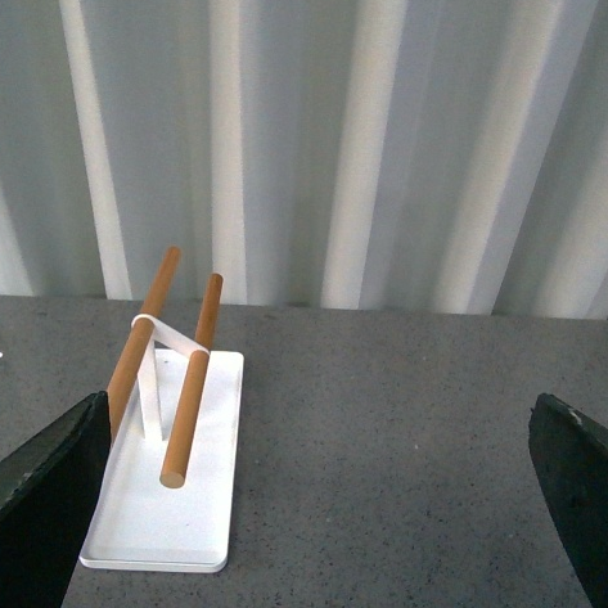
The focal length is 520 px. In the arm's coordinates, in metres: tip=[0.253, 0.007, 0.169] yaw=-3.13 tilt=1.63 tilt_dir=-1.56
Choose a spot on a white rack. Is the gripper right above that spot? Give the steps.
White rack: at (172, 504)
Going straight down, the gripper lands: below the picture
Gap right in the picture ≈ -0.077 m
Gap up in the picture ≈ 0.219 m
Picture right, in the arm's axes = (cos(yaw), sin(yaw)) = (cos(-3.13), sin(-3.13)) = (-1.000, -0.012)
Picture up, in the arm's axes = (-sin(yaw), cos(yaw)) = (0.012, -1.000)
Move = gap right × picture right + gap up × picture up = -0.077 × (-1.000, -0.012) + 0.219 × (0.012, -1.000) = (0.080, -0.218) m
New position = tip + move = (0.253, 0.007) + (0.080, -0.218) = (0.333, -0.211) m
Distance to move = √(0.080² + (-0.218)²) = 0.232 m
Lined up (within 0.02 m)? 0.232 ≥ 0.02, so no
